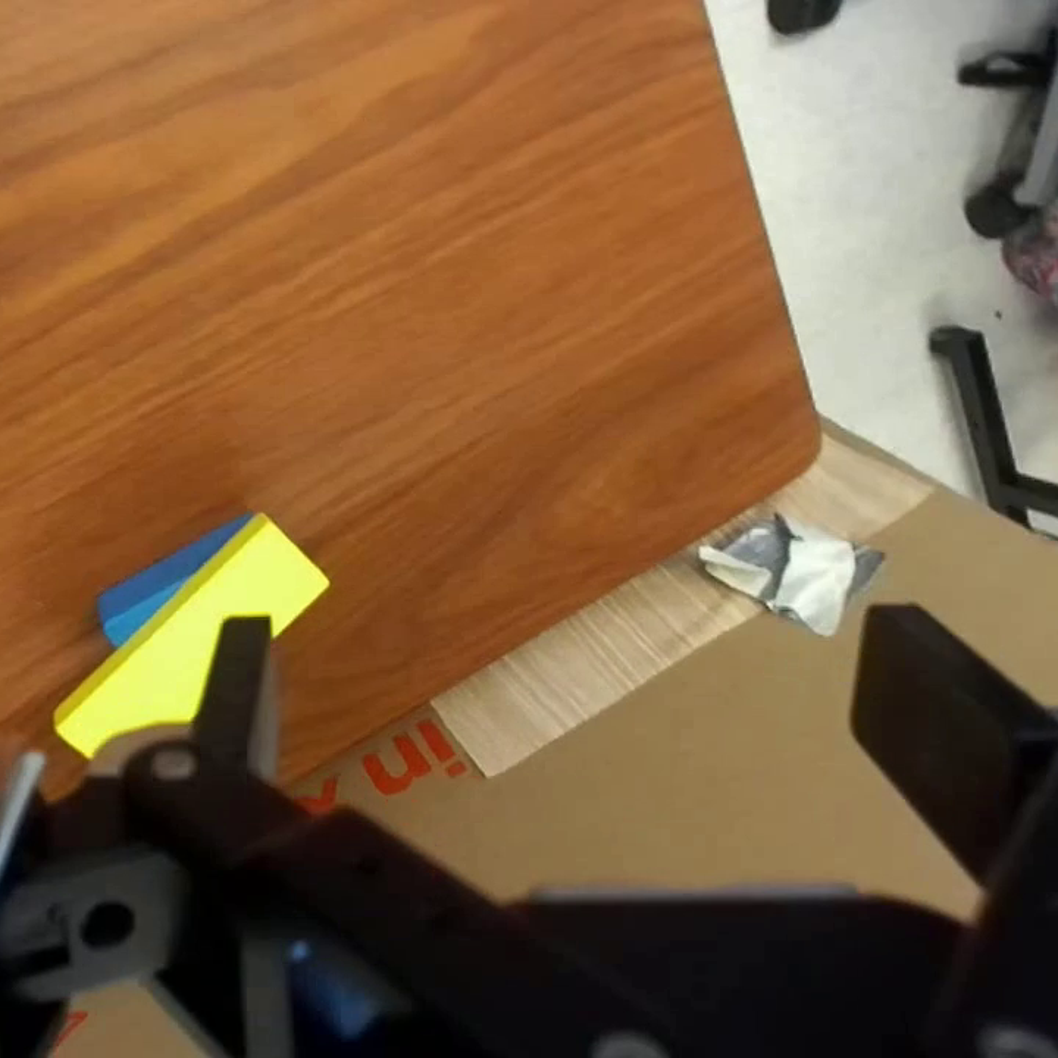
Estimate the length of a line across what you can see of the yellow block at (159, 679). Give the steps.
True span ≈ 8.7 cm
Opposite edges: (83, 753), (296, 546)
Span in pixels = √((296 − 83)² + (753 − 546)²) = 297 px
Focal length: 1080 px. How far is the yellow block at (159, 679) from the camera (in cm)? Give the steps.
Distance = focal length × true span / span in pixels = 1080 × 8.7 / 297 = 31.6 cm
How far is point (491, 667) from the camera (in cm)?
42.4
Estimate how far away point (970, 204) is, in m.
1.318
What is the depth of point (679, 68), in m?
0.358
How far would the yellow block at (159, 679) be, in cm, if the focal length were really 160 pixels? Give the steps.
Distance = focal length × true span / span in pixels = 160 × 8.7 / 297 = 4.7 cm
